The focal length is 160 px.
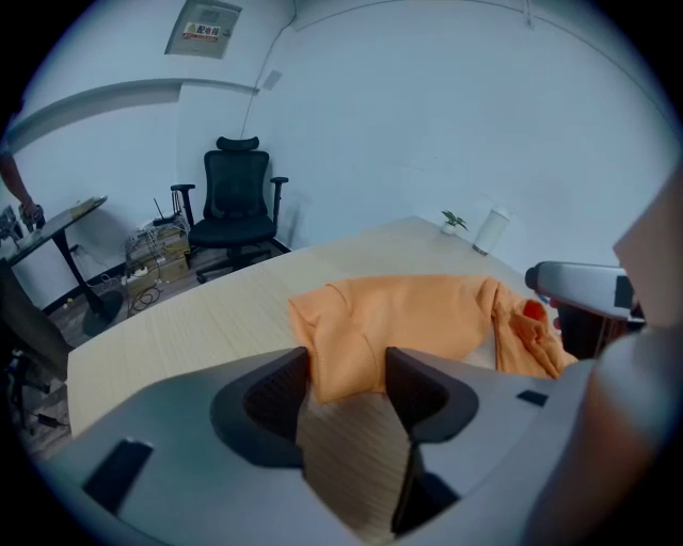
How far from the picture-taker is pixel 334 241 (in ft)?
0.873

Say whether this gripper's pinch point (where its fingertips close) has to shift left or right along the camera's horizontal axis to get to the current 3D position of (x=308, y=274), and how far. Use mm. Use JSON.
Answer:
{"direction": "left", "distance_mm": 49}

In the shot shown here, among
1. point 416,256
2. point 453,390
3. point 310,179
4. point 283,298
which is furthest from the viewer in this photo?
point 310,179

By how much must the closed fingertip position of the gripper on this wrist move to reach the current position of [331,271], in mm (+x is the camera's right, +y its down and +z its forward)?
(-25, -54, 88)

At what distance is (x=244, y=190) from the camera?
1040mm

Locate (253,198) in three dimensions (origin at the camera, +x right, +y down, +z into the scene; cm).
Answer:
(-71.1, -56.9, 109.3)

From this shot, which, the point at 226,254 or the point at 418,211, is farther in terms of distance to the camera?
the point at 226,254

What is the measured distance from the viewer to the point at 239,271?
0.522 ft

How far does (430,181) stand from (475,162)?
0.215m

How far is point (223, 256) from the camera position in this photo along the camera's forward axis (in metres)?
1.221

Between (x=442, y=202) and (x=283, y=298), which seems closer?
(x=283, y=298)

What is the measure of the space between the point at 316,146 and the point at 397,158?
0.555 metres

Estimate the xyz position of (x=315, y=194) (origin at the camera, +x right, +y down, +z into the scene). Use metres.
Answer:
(-0.204, -0.534, 1.040)

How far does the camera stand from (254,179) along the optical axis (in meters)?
1.056

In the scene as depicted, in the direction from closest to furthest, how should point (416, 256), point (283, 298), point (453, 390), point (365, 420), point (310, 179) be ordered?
point (453, 390) < point (365, 420) < point (283, 298) < point (416, 256) < point (310, 179)

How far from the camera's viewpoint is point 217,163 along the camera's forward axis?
86.9cm

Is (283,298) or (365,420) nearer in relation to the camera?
(365,420)

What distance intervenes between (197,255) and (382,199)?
60.88 inches

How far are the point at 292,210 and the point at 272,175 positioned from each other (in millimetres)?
403

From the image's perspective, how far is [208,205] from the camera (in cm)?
91.4

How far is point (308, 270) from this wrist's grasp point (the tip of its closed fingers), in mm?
110

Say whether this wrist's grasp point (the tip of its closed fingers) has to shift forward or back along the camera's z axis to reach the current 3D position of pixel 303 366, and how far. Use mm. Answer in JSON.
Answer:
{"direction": "back", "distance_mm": 21}

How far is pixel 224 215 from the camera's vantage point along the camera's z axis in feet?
3.315

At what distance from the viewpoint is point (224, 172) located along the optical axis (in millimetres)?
916

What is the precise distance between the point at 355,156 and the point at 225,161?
0.978 m

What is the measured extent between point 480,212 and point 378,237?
22.96 inches

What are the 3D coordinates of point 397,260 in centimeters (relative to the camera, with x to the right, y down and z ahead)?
(8.9, -1.9, 26.6)
